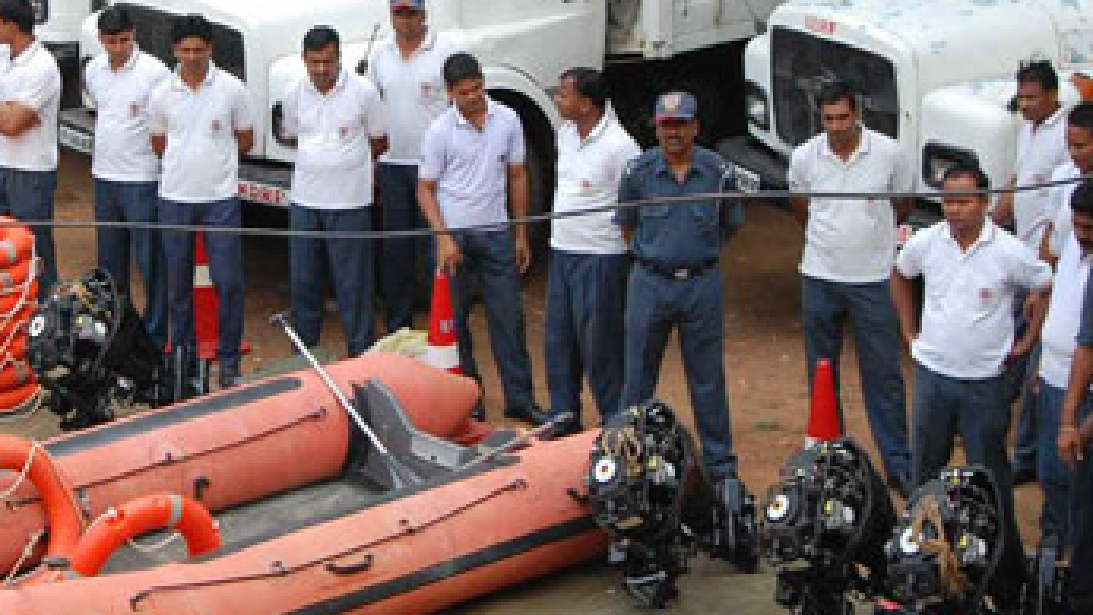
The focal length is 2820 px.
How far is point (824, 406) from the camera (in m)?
11.289
